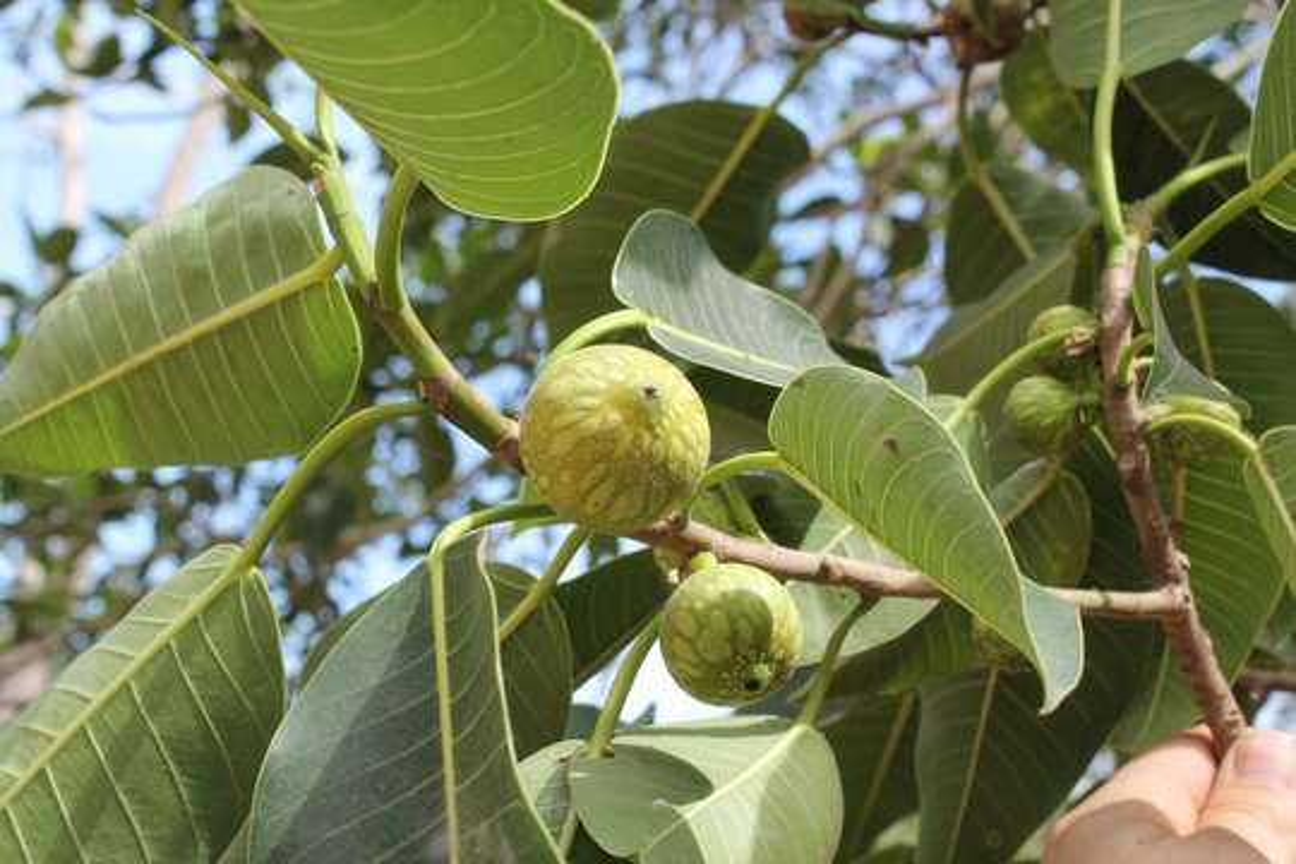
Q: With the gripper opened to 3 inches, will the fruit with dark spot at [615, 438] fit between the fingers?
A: yes
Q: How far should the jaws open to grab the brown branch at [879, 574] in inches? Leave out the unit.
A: 0.3
